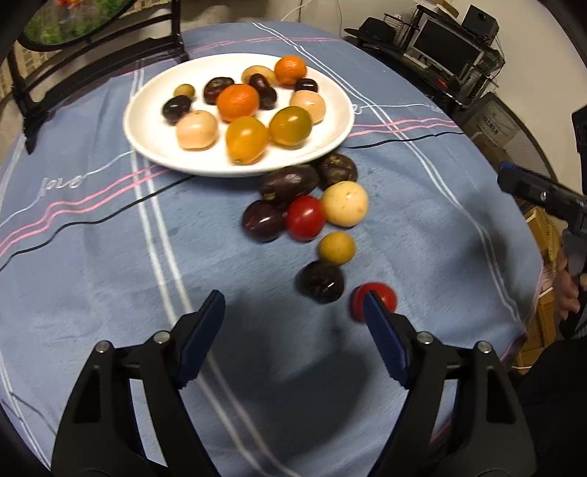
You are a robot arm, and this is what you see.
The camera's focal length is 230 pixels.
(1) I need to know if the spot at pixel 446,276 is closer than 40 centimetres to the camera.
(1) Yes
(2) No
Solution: (1) Yes
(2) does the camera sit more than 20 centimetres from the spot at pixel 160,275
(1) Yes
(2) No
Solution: (2) No
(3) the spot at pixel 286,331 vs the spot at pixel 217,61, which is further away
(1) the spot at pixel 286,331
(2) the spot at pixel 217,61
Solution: (2) the spot at pixel 217,61
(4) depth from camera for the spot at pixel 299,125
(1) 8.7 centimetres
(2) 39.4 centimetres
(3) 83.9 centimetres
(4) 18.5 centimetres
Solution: (4) 18.5 centimetres
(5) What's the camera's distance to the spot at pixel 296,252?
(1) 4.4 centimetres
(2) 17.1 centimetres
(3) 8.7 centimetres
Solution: (2) 17.1 centimetres
